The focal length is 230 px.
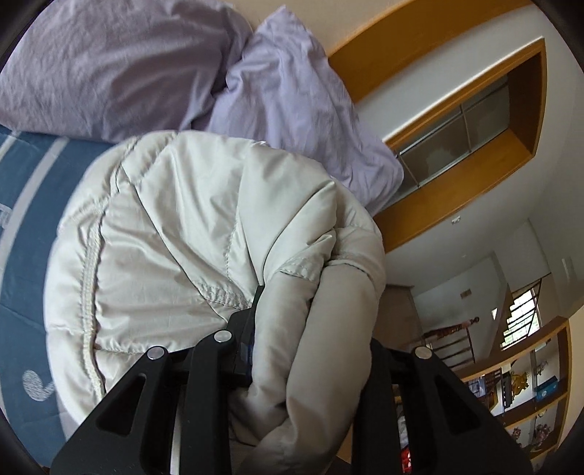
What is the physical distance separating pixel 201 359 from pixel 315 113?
43.2cm

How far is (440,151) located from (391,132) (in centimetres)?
79.0

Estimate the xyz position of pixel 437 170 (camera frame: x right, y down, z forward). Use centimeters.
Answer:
(98.5, -45.1, 123.0)

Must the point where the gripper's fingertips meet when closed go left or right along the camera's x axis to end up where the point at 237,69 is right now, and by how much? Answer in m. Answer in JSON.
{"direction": "left", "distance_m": 0.098}

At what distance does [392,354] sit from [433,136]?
1350 millimetres

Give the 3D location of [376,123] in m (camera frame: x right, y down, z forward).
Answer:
(0.259, -0.343, 0.583)

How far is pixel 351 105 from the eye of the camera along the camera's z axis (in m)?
0.445

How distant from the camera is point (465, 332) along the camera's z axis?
230.7 cm

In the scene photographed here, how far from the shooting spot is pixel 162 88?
26.6cm

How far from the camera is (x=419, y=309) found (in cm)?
345.5

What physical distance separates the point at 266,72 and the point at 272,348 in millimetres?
429

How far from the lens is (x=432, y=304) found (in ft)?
10.848

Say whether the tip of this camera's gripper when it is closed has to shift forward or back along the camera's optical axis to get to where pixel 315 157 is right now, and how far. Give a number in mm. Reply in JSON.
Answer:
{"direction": "forward", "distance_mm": 319}

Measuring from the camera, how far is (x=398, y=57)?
0.364 meters

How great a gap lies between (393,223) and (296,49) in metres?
1.386

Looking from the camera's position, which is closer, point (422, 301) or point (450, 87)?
point (450, 87)

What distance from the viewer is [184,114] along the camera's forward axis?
33.1cm

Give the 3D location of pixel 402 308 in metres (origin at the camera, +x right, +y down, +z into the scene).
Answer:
(1.625, 1.036, 2.876)

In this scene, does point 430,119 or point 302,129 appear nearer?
point 302,129

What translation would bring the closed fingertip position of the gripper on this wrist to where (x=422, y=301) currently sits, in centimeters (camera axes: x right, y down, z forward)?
(239.5, 114.6, 333.8)

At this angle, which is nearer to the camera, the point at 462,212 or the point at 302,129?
the point at 302,129

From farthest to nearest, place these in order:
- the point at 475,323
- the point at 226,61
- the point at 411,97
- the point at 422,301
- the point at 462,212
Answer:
the point at 422,301 > the point at 475,323 > the point at 462,212 > the point at 411,97 > the point at 226,61

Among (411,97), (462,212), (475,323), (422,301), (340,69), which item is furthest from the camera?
(422,301)

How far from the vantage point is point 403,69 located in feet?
1.341

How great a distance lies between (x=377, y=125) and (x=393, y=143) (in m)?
0.093

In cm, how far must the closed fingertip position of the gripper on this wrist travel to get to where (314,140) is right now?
36.9

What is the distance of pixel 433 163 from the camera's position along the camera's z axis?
3.869 feet
